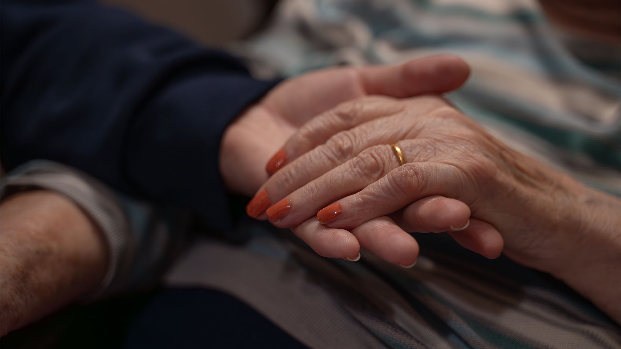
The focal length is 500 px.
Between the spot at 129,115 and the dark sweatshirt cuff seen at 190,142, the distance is 4.8 cm.
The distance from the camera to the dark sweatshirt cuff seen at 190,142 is 32.3 cm.
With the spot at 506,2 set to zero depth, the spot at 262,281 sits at -11.1 cm.
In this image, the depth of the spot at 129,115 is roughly 33.4 cm.
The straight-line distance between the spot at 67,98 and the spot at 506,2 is 35.6 cm.
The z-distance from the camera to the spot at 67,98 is 35.2 cm.
